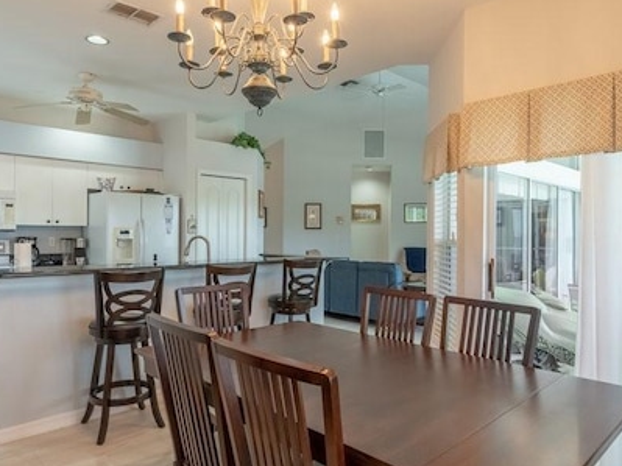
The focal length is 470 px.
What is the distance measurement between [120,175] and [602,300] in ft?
17.1

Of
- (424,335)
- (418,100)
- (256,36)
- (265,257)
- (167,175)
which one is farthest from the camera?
(418,100)

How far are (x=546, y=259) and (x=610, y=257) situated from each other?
1.61 ft

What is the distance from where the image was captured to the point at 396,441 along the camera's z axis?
123 centimetres

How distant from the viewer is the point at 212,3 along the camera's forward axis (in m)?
1.93

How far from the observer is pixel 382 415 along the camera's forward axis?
1.40 meters

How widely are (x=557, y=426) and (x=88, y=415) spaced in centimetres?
299

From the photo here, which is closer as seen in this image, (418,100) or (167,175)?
(167,175)

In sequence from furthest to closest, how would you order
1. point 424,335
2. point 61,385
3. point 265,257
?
point 265,257
point 61,385
point 424,335

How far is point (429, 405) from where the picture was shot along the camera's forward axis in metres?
1.48

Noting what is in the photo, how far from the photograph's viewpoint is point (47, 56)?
3.81 meters

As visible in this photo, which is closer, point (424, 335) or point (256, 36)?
point (256, 36)

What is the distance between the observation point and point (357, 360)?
1991mm

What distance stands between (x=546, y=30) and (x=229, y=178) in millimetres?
4211

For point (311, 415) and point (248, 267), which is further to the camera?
point (248, 267)

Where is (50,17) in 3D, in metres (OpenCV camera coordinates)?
(-1.72, -1.42, 3.13)

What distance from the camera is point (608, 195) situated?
2402 mm

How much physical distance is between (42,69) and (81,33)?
1015 millimetres

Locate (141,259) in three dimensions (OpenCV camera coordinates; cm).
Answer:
(-194, 31, 533)

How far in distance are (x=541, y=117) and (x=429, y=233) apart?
1446 mm

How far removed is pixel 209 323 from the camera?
2486 millimetres

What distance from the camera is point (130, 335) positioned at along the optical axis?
2954 millimetres

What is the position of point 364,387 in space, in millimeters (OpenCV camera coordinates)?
(191, 555, 1654)
